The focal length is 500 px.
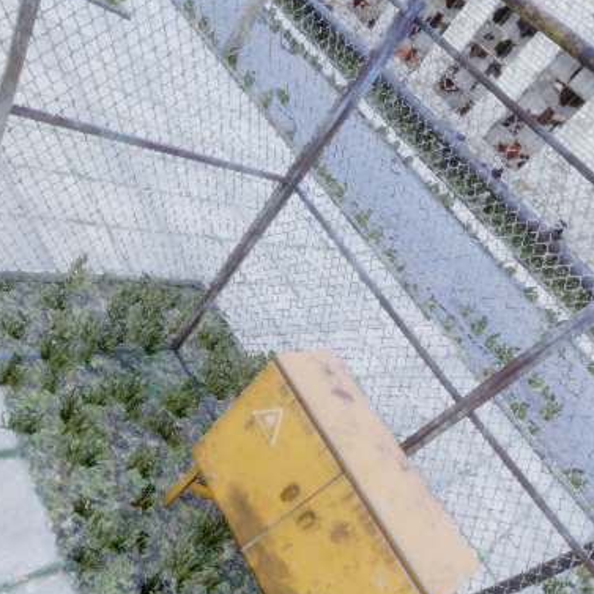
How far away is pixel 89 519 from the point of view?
3.79m

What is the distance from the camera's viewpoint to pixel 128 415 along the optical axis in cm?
463

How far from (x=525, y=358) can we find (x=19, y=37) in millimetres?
3443

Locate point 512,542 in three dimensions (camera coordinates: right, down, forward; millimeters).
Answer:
(3167, 3654, 7223)

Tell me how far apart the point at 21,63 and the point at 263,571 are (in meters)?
3.49

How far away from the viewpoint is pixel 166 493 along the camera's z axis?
14.5 ft

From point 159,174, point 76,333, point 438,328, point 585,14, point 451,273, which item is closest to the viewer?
point 76,333

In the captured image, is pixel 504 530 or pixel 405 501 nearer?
pixel 405 501

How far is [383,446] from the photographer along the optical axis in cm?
336

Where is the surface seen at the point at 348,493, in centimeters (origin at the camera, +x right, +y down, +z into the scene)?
(31, 122, 300)

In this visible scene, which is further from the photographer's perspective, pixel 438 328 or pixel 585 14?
pixel 585 14

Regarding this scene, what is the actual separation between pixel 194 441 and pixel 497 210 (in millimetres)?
23730

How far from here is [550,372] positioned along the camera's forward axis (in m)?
14.0

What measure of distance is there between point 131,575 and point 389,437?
91.9 inches

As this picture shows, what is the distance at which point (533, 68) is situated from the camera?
28.1 meters

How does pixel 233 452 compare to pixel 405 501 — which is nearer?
pixel 405 501

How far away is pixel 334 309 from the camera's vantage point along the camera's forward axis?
9032mm

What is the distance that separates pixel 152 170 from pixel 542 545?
8671mm

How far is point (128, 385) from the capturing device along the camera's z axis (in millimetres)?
4704

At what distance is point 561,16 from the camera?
2743 centimetres

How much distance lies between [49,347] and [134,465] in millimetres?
1360

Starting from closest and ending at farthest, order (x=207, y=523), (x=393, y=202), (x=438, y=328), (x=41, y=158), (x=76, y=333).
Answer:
(x=207, y=523)
(x=76, y=333)
(x=41, y=158)
(x=438, y=328)
(x=393, y=202)

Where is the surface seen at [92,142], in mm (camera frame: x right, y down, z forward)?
(-3231, -2355, 8078)
